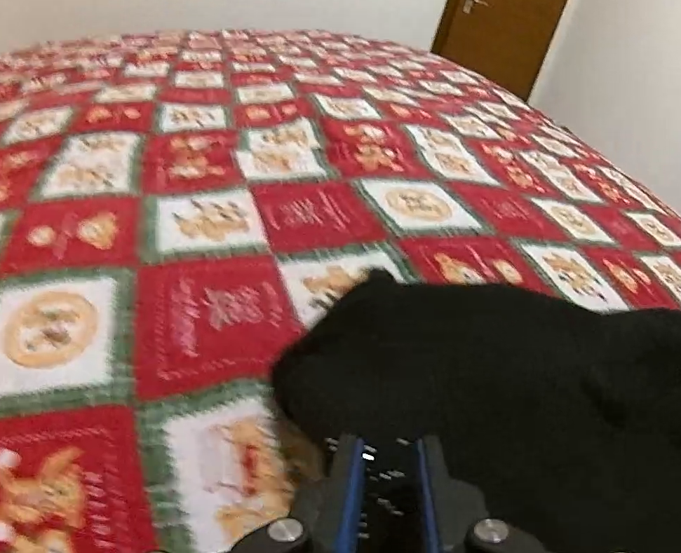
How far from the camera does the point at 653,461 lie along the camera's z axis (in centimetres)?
13.9

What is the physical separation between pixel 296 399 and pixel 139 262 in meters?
0.143

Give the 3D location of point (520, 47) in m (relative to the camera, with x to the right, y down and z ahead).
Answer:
(1.148, -1.611, 2.439)

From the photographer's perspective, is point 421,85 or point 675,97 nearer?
point 421,85

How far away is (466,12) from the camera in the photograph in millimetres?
2190

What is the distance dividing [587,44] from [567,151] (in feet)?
7.993

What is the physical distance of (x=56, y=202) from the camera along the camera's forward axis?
269 millimetres

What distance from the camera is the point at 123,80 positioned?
55.6 cm

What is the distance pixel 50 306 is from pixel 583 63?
311.7cm

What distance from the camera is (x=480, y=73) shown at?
249.6 cm

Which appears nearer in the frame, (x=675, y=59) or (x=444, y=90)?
(x=444, y=90)

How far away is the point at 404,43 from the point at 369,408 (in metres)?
2.633

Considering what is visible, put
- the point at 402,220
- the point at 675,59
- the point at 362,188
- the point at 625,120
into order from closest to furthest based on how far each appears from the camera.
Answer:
the point at 402,220
the point at 362,188
the point at 675,59
the point at 625,120

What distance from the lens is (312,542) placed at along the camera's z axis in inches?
2.73

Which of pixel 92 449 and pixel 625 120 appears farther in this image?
pixel 625 120

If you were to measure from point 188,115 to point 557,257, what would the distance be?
1.397 ft

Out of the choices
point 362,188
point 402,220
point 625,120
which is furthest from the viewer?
point 625,120

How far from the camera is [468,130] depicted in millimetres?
575

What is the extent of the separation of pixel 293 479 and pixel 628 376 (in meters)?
0.152

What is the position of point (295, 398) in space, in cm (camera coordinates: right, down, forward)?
(-1.7, 4.4, 15.2)

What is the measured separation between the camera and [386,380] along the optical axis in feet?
0.474

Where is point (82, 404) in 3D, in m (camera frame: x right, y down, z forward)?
(-0.112, 0.049, 0.153)

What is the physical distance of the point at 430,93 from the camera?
73.8cm
